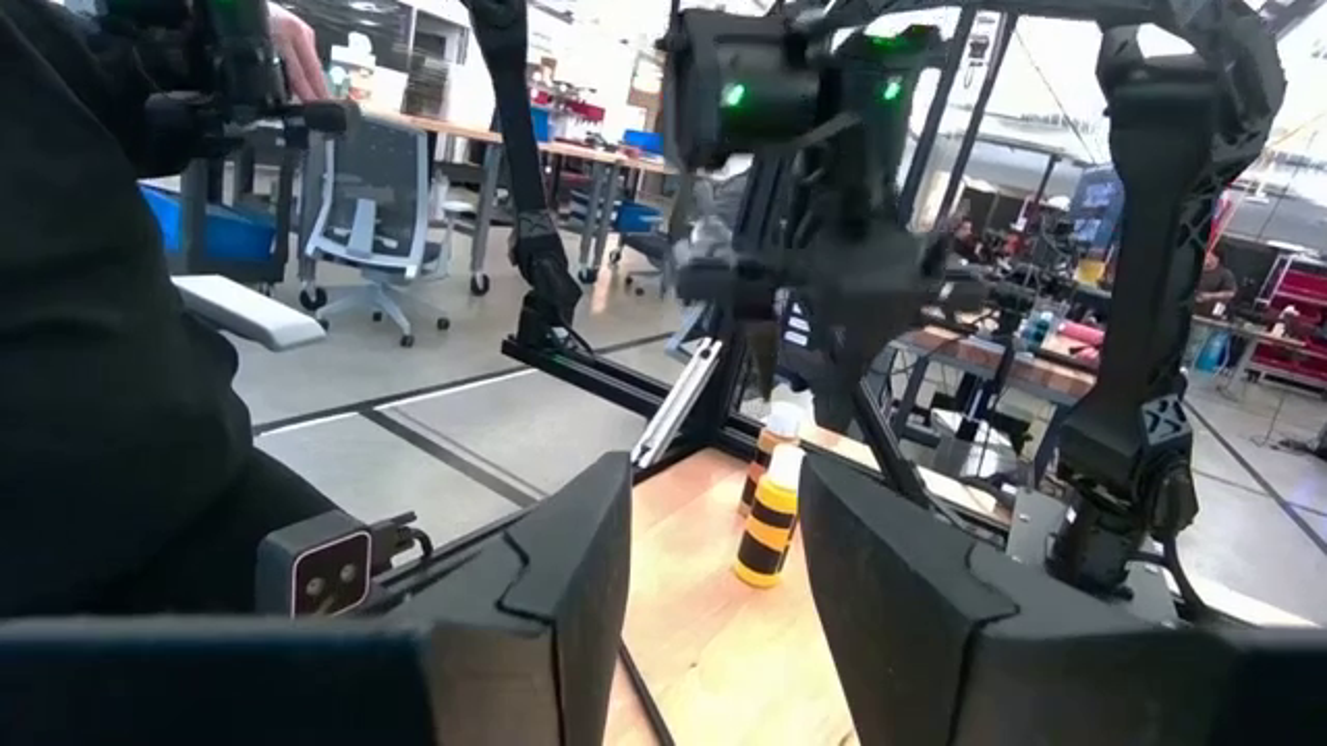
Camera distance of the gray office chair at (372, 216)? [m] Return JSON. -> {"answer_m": 3.036}
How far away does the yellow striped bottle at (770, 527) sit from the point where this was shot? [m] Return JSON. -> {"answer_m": 0.462}
